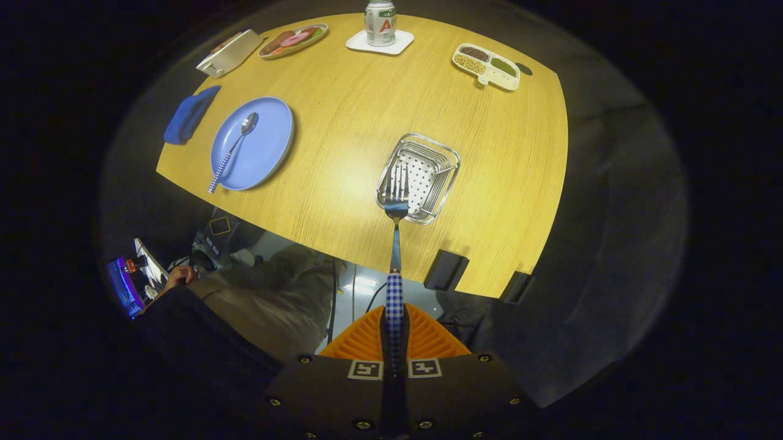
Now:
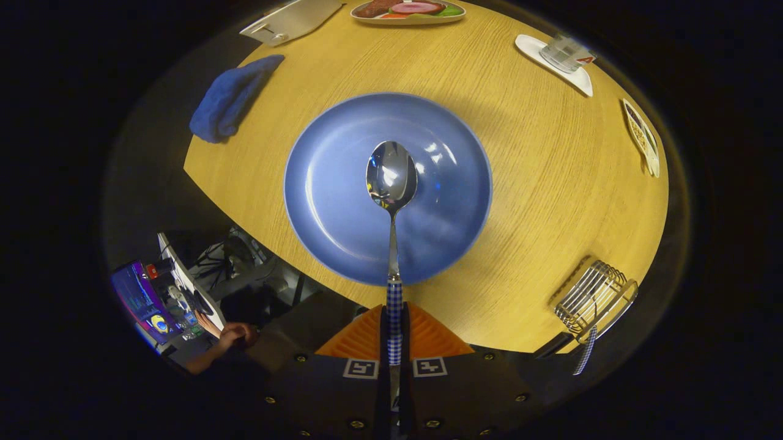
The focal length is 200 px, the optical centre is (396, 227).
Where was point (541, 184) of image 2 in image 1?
[334, 119]
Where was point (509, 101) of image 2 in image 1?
[319, 84]
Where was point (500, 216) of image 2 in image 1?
[308, 143]
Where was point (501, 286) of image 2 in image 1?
[321, 187]
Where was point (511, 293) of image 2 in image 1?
[331, 192]
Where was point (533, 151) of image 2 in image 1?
[330, 104]
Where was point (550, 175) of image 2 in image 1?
[342, 112]
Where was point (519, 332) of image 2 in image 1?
[362, 234]
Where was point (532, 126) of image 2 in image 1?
[331, 91]
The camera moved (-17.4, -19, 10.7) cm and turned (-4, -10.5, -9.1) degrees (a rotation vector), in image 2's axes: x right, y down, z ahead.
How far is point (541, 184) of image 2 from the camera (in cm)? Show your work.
Same point in image 1: (334, 119)
Lens distortion: too large to triangulate
Depth by eye ≈ 17.3 cm
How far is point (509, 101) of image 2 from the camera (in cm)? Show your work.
Same point in image 1: (319, 84)
Lens distortion: too large to triangulate
Depth by eye ≈ 15.5 cm
